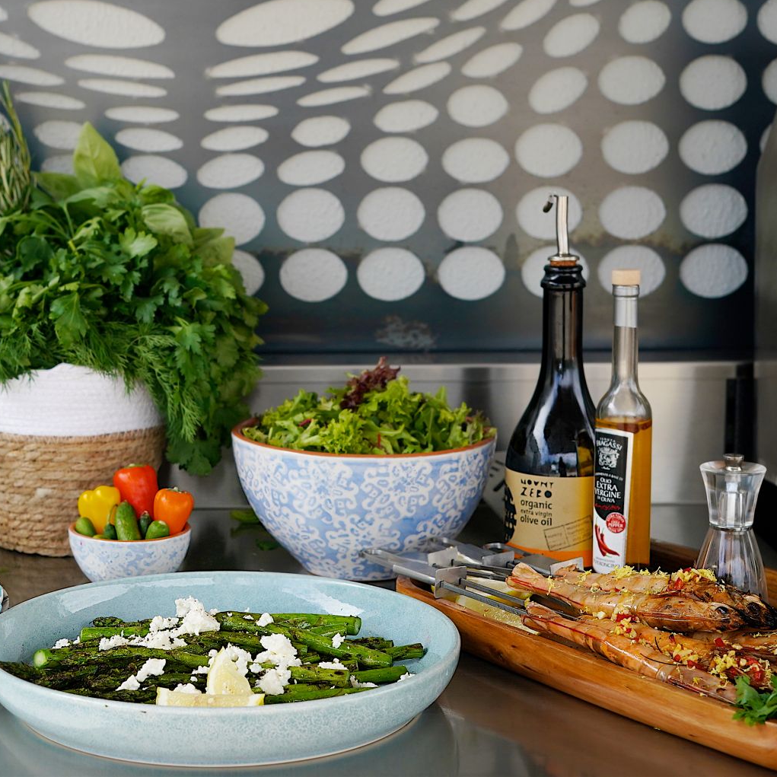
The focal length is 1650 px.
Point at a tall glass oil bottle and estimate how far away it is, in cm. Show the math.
Pixel: (556, 425)
Edge pixels: (549, 555), (567, 198)
Span in pixels = sqrt((567 - 549)**2 + (555 - 198)**2) = 357 px
Real span ~ 29.9 cm
Distance = focal length * real span / span in pixels = 1650 * 29.9 / 357 = 138.2 cm
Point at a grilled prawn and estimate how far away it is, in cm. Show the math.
Pixel: (652, 598)
Edge pixels: (506, 579), (774, 616)
Span in pixels = sqrt((774 - 506)**2 + (616 - 579)**2) = 271 px
Real span ~ 19.1 cm
Distance = focal length * real span / span in pixels = 1650 * 19.1 / 271 = 116.3 cm
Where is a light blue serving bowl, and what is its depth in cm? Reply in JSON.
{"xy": [215, 725], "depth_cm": 105.8}
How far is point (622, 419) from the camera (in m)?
1.315
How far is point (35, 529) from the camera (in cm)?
148.8
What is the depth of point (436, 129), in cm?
165.6
